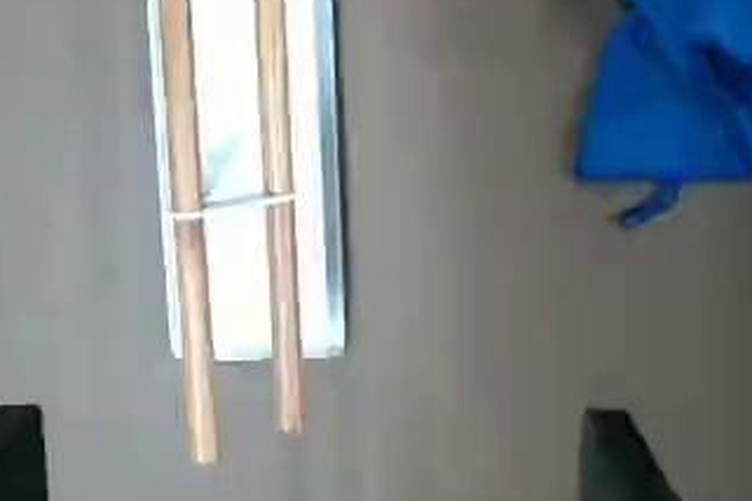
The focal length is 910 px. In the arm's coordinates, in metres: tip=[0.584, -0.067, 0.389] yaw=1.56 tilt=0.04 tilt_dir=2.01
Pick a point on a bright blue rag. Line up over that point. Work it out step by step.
Bright blue rag: pixel (708, 80)
Where the gripper would land: (340, 142)
Gap right in the picture ≈ 0.215 m
Gap up in the picture ≈ 0.034 m
Picture right, in the arm's axes = (cos(yaw), sin(yaw)) = (cos(1.56), sin(1.56)) = (0.011, 1.000)
Picture up, in the arm's axes = (-sin(yaw), cos(yaw)) = (-1.000, 0.011)
Move = gap right · picture right + gap up · picture up = 0.215 · (0.011, 1.000) + 0.034 · (-1.000, 0.011) = (-0.032, 0.215) m
Target = tip + move = (0.584, -0.067) + (-0.032, 0.215) = (0.552, 0.148) m
Length of the move = √((-0.032)² + 0.215²) = 0.217 m
Lined up already (within 0.02 m)? 0.217 ≥ 0.02, so no
